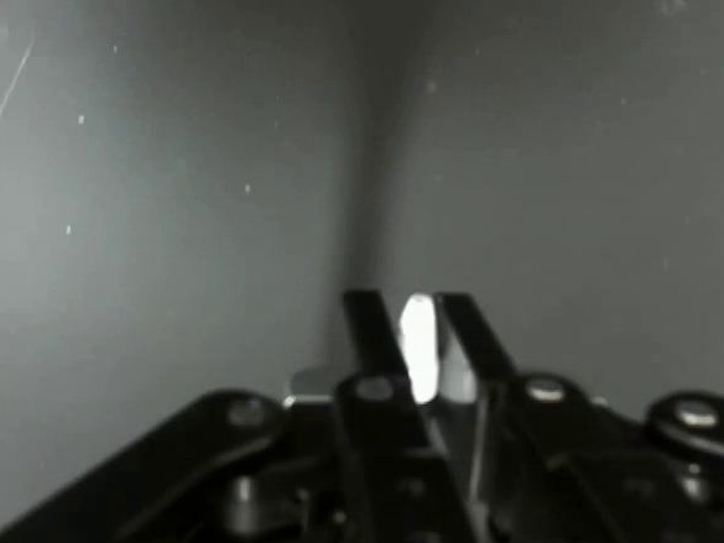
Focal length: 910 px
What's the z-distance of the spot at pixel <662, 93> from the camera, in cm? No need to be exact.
The camera is 27 centimeters from the spot at pixel <662, 93>.

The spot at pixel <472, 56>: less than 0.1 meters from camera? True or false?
false

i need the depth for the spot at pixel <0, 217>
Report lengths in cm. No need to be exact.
23 centimeters or so.

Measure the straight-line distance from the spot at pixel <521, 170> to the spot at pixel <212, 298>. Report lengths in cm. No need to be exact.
Roughly 10 centimeters in a straight line.

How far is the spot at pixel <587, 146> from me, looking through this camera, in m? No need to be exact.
Close to 0.27 meters.

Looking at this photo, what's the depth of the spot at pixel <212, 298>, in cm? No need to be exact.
The spot at pixel <212, 298> sits about 26 centimeters away.

